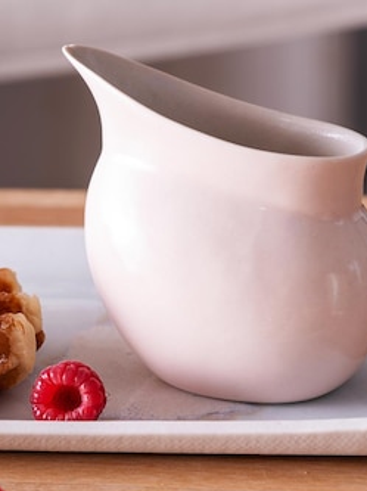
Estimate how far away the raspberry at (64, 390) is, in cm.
64.6
